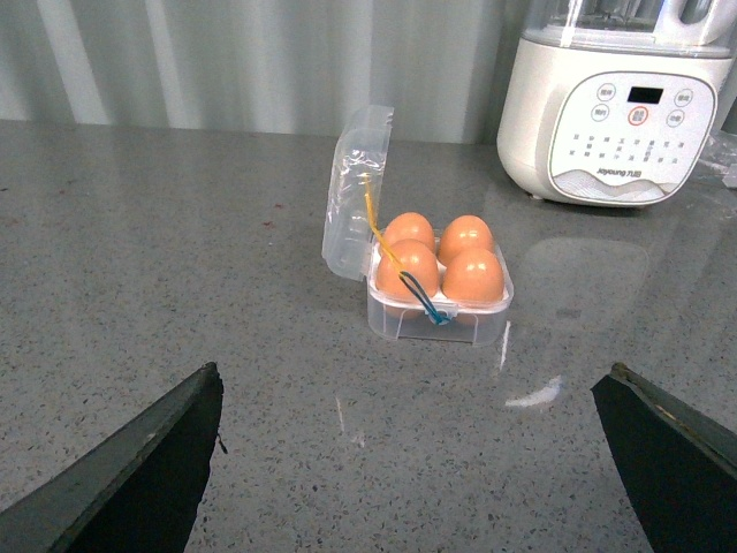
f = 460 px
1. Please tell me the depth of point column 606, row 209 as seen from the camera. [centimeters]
53.3 centimeters.
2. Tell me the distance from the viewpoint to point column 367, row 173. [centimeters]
24.9 centimeters.
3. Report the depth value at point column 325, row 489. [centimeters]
21.7 centimeters.
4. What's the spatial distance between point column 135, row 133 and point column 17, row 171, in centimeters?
19.5 centimeters.
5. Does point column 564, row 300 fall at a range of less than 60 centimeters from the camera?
Yep.
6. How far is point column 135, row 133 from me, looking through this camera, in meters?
0.707 meters.
